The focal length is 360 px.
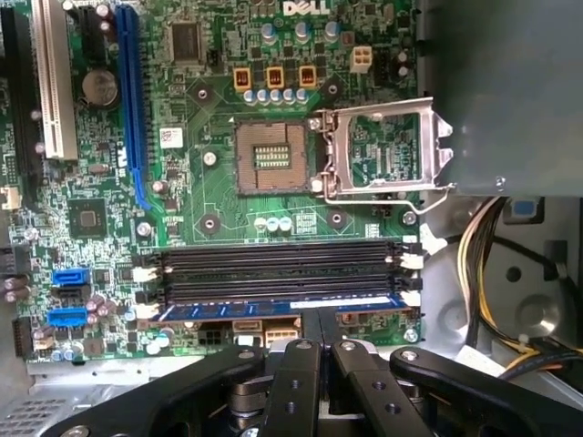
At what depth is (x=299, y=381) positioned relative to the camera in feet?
0.303

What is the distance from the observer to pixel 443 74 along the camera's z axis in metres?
0.195

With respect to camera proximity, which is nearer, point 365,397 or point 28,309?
point 365,397

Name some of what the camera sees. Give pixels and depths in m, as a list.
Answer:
- CPU socket [271, 157]: 0.209 m
- ram [229, 309]: 0.198 m

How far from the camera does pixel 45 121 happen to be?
7.52 inches

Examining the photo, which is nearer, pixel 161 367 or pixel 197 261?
pixel 197 261

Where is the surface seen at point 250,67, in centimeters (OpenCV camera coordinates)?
(-2.4, -8.8, 20.4)

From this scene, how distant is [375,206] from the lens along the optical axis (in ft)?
0.697

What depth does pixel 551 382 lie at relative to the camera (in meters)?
0.174

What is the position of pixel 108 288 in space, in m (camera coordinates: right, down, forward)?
(-0.110, 0.039, 0.215)

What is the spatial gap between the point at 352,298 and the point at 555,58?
14.1 cm

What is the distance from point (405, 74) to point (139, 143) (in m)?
0.151

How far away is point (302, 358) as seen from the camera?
106 millimetres

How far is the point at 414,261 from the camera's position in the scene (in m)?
0.199

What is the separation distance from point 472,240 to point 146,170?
7.67 inches

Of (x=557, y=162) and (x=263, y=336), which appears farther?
(x=263, y=336)

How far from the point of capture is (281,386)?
0.089 metres

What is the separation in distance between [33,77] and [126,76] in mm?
53
